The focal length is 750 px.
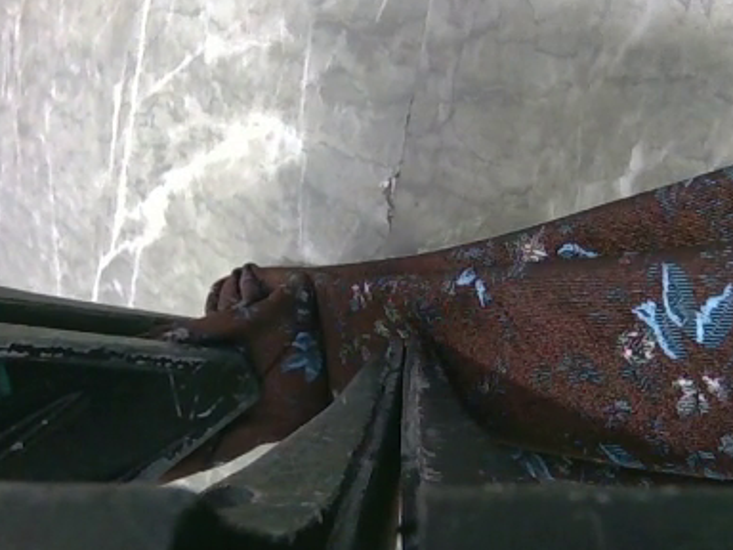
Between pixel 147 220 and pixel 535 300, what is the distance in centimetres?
17.8

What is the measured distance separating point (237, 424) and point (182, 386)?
0.018 meters

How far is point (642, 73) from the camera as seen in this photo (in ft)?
0.355

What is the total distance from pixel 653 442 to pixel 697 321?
0.066 ft

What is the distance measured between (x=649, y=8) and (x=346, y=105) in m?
0.076

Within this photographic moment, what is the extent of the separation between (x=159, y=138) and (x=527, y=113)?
0.152m

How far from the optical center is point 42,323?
0.511ft

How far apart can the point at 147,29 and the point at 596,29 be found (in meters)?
0.168

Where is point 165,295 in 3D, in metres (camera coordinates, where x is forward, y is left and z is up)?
(0.262, 0.068, -0.007)

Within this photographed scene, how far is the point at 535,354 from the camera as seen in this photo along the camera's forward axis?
0.120 metres

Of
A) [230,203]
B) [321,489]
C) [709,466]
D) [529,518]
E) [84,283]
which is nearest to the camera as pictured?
[529,518]

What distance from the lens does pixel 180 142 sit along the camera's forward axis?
0.769 ft

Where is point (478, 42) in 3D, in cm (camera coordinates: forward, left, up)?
(13.3, -2.0, 4.2)

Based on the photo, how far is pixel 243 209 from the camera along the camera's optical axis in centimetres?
20.9

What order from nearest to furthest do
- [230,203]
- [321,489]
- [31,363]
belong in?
1. [321,489]
2. [31,363]
3. [230,203]

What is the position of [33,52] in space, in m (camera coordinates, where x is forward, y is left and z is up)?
(0.334, 0.143, 0.096)

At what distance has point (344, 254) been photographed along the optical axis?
17.6 centimetres

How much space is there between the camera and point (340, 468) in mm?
85

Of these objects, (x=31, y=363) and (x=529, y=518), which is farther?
(x=31, y=363)

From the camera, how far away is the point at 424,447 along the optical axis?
0.299 ft

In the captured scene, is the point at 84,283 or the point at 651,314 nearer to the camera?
the point at 651,314

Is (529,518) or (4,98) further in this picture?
(4,98)

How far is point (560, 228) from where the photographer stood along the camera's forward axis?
0.119 meters
